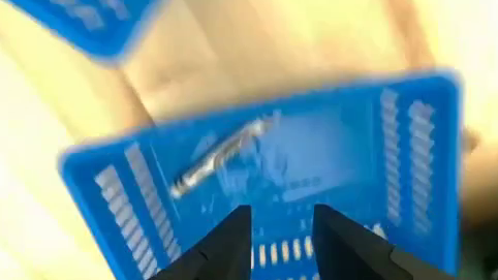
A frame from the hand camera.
Estimate the distance from the camera to the spot at column 430, row 171. Report lengths in inches. Reply in plain English.
Answer:
About 5.6 inches from the camera.
Find the depth of the spot at column 473, row 76. Report lengths in inches. Reply in plain English.
Answer:
6.8 inches from the camera.
Looking at this photo, is the spot at column 421, row 127 farther from the camera than the small blue tray near column 267, row 192? Reply YES or NO.
Answer:
NO.
Which one is closer to the lens, the spot at column 282, row 12 or the spot at column 107, row 17, in this image? Reply in plain English.
Answer:
That would be the spot at column 107, row 17.
What depth would a depth sensor at the camera report for the spot at column 85, row 37 in inches? Reply in plain English.
Answer:
Roughly 4.4 inches from the viewpoint.
Estimate how far from the lens the spot at column 419, row 23 is. Report lengths in inches. Reply in plain English.
Answer:
That's 6.4 inches.
